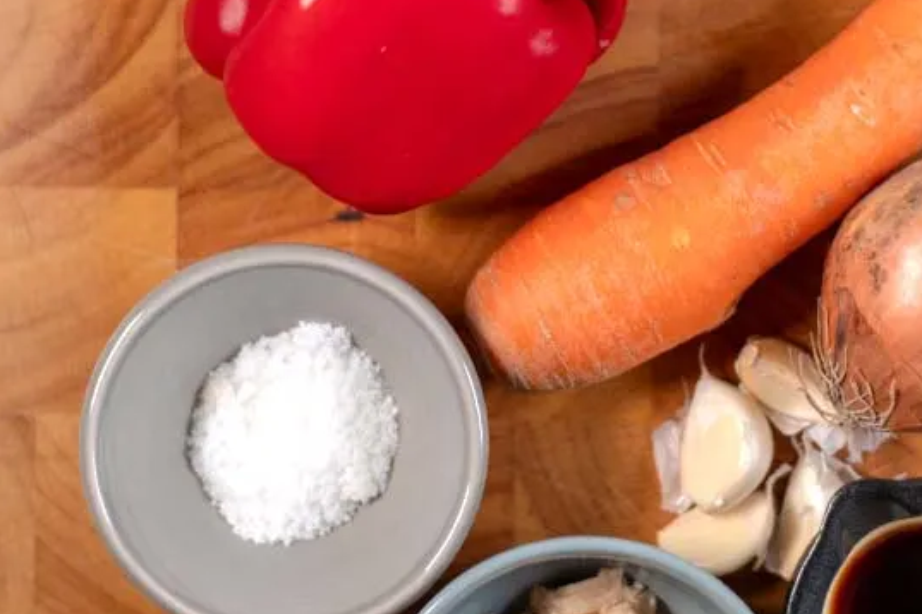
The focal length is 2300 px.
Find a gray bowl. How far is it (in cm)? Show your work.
Position in the image: (177, 503)
Opposite edges: (88, 400), (479, 499)
Span in pixels = sqrt((479 - 88)^2 + (499 - 400)^2) = 403 px
Real span: about 8.8 cm
Depth = focal length * real span / span in pixels = 2300 * 8.8 / 403 = 50.2 cm
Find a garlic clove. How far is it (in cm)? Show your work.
Position in the image: (723, 445)
Opposite edges: (721, 510), (725, 381)
Span in pixels = sqrt((725 - 721)^2 + (510 - 381)^2) = 129 px
Real span: about 2.9 cm
Depth = focal length * real span / span in pixels = 2300 * 2.9 / 129 = 51.7 cm
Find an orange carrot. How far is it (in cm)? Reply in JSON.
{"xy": [782, 150], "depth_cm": 51.8}
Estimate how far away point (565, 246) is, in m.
0.517
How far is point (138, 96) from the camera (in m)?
0.528
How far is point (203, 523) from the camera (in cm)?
50.6
